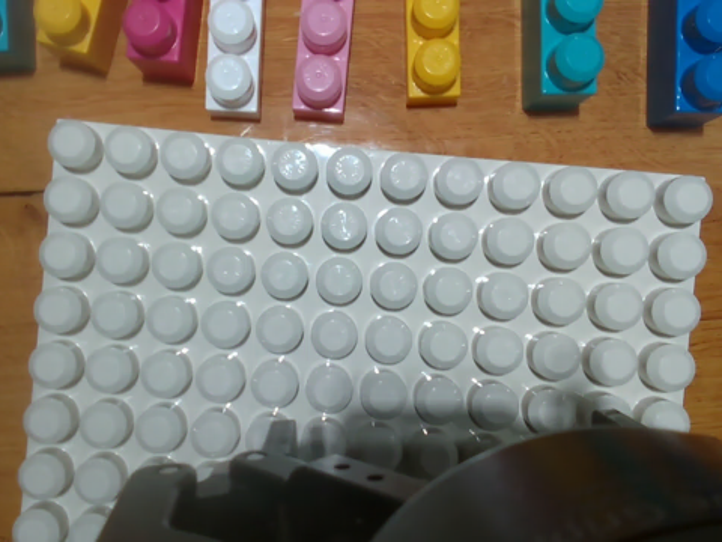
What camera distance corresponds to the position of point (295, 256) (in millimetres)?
390

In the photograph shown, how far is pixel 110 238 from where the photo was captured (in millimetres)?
383

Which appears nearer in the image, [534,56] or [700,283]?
[534,56]

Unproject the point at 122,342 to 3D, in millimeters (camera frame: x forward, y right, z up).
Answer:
(390, -139, -42)

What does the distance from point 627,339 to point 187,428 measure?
26.0 cm

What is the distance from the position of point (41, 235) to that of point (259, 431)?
0.602ft

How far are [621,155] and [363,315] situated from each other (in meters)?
0.189

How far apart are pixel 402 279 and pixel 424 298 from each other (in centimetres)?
1.9

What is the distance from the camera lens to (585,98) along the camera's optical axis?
0.402 m

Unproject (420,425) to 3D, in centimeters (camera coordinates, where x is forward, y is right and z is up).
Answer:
(39.6, 3.4, -8.9)

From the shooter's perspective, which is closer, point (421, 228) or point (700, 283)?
point (421, 228)

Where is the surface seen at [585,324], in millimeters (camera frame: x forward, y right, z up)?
(403, 130, -31)

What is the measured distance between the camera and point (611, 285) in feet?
1.298

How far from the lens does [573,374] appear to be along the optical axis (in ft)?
1.313

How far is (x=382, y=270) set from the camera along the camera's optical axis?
0.395 metres

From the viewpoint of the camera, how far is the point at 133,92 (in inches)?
16.53

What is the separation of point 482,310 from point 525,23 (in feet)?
0.582

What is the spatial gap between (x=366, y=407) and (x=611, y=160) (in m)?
0.214

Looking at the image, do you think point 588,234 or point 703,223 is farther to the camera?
point 703,223

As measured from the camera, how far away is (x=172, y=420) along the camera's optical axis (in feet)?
1.256

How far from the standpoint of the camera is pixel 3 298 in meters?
0.415
